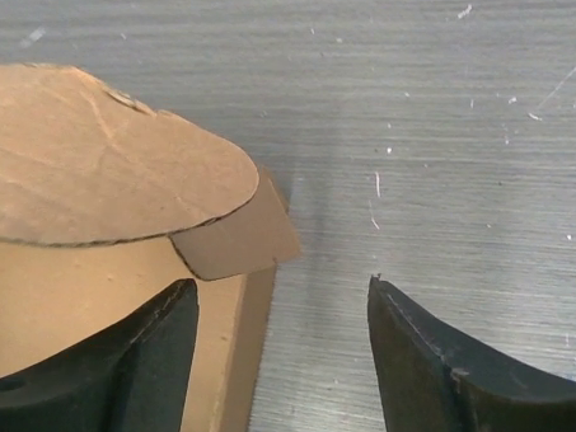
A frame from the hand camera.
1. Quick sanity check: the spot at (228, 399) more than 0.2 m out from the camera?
yes
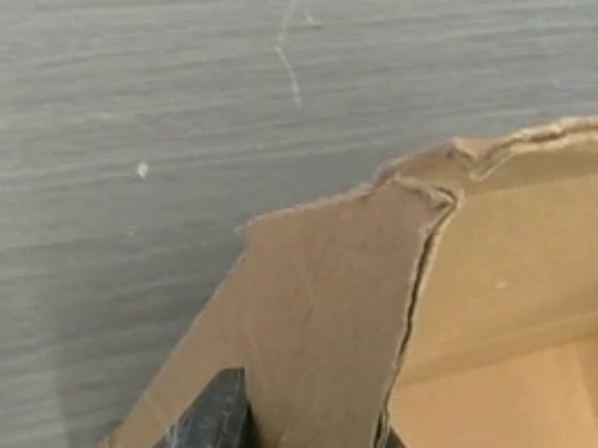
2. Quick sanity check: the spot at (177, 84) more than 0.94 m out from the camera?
no
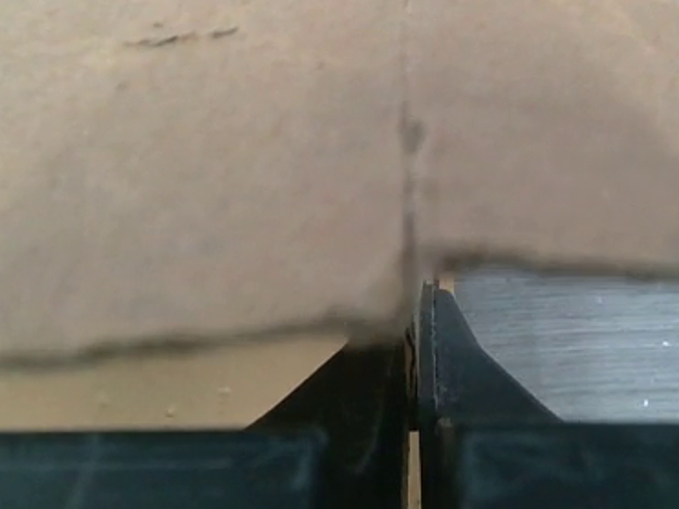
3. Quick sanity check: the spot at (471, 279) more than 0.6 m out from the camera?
no
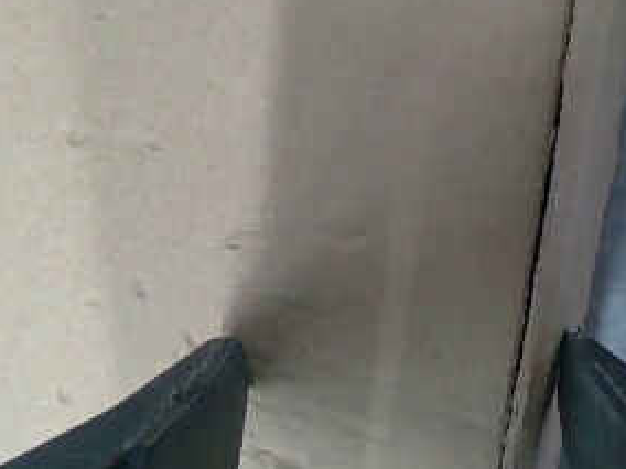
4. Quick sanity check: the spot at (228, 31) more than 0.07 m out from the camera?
yes
